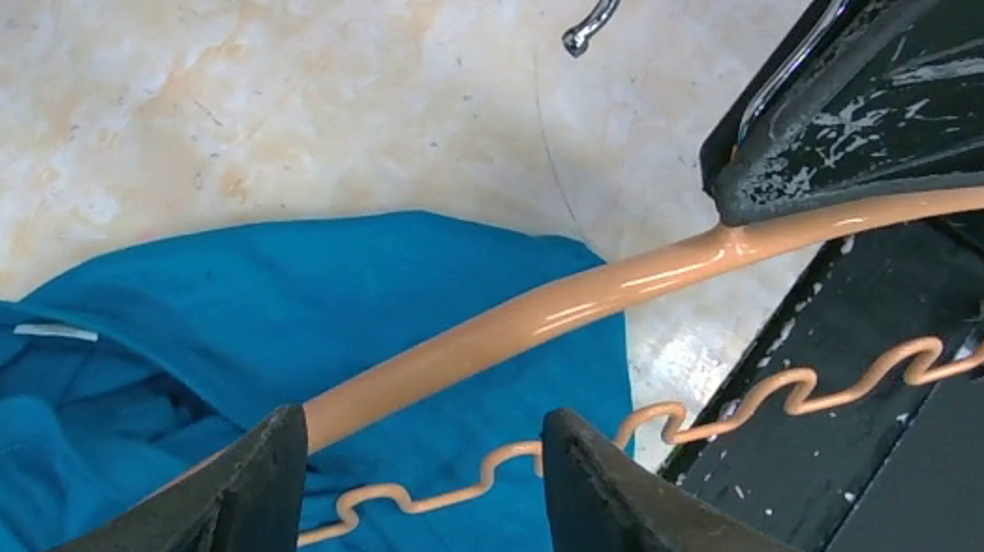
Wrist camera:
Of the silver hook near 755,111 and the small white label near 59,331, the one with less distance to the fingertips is the silver hook.
